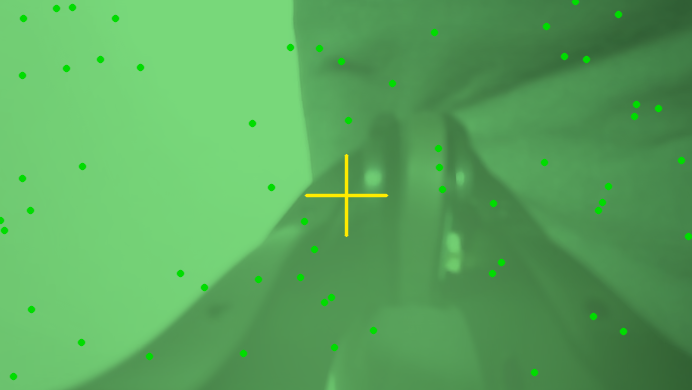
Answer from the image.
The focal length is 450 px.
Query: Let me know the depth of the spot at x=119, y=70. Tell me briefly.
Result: I'd say 10.5 cm.
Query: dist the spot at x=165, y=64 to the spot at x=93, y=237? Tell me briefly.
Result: About 4.8 cm.
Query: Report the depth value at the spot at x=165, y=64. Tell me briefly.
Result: About 10.3 cm from the camera.
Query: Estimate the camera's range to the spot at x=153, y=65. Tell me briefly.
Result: About 10.3 cm from the camera.
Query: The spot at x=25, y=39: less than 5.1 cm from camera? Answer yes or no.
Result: No
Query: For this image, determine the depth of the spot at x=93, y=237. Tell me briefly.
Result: Somewhere near 12.0 cm.
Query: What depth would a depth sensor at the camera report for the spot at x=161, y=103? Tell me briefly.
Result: It's 10.5 cm away.
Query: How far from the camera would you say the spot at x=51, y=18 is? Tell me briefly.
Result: That's 10.4 cm.
